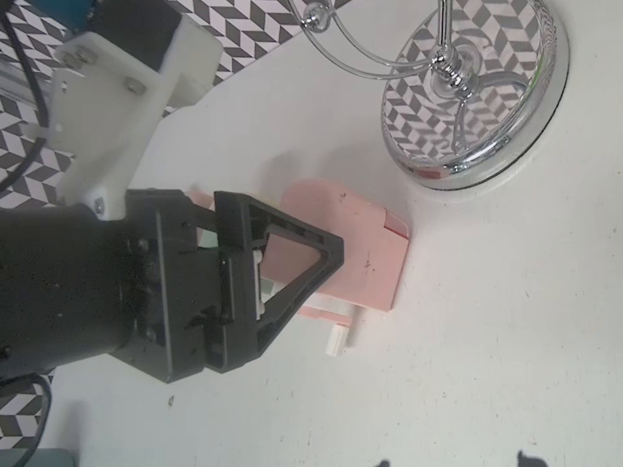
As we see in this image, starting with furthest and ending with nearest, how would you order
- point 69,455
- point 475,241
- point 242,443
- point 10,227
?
point 69,455 → point 242,443 → point 475,241 → point 10,227

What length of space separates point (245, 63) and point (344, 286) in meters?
0.41

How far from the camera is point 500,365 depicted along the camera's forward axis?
0.23 metres

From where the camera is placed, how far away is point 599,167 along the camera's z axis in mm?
215

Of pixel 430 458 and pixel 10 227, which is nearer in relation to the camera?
pixel 10 227

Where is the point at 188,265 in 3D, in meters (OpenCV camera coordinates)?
(-0.046, 0.012, 0.193)

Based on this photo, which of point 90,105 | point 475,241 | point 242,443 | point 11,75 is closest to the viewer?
point 90,105

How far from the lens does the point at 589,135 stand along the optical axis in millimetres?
224

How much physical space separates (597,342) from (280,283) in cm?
16.7

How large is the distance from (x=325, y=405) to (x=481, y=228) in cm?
15.3

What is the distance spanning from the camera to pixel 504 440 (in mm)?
212

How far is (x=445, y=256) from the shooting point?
0.27m

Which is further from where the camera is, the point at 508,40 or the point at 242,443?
the point at 242,443

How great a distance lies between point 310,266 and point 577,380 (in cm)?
14.8

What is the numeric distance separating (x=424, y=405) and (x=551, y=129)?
0.17 m

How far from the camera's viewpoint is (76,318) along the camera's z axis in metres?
0.19

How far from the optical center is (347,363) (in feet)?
0.99

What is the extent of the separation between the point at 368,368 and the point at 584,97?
0.21 m

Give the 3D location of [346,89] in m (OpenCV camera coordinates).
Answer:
(0.036, -0.122, 0.401)

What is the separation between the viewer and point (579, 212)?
0.708ft

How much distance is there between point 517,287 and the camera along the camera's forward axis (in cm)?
23.0

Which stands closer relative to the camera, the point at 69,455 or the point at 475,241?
the point at 475,241

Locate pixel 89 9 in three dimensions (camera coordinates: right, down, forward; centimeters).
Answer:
(-8.3, -8.2, 19.6)
